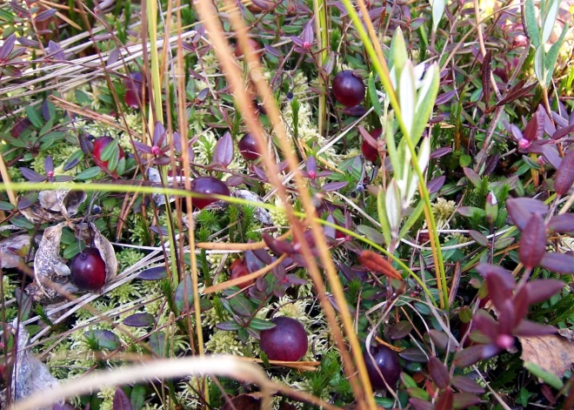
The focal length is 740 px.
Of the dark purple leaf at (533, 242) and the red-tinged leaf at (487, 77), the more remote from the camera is the red-tinged leaf.
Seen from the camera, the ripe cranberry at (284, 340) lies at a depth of 20.7 cm.
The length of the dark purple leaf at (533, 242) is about 1.2 cm.
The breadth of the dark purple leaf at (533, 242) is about 0.6 cm.
